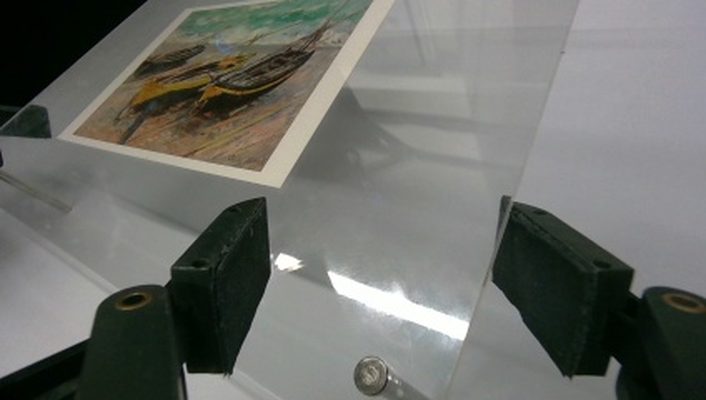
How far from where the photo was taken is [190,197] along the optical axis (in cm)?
24.0

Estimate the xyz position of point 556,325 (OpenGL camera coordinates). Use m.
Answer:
(0.042, -0.026, -0.075)

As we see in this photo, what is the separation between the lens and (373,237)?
174 millimetres

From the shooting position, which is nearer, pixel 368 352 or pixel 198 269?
pixel 198 269

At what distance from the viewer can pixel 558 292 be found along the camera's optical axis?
0.244 ft

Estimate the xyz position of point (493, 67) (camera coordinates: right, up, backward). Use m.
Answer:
(0.083, 0.078, -0.213)

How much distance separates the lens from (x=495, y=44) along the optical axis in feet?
0.736

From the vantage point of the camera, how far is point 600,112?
0.562 feet

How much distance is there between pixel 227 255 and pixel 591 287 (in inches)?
2.72

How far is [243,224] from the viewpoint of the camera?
0.084 m

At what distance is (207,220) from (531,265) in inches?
7.47

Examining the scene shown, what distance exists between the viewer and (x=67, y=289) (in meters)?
0.229

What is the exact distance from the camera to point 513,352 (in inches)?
5.01

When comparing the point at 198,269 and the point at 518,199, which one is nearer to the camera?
the point at 198,269

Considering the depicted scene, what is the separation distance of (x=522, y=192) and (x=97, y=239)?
0.268 m

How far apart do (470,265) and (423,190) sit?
45 mm

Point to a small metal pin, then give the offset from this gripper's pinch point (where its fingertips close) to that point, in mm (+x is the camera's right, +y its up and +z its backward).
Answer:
(372, 375), offset (-1, -61, -27)

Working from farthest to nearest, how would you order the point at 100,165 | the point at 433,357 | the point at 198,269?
the point at 100,165, the point at 433,357, the point at 198,269
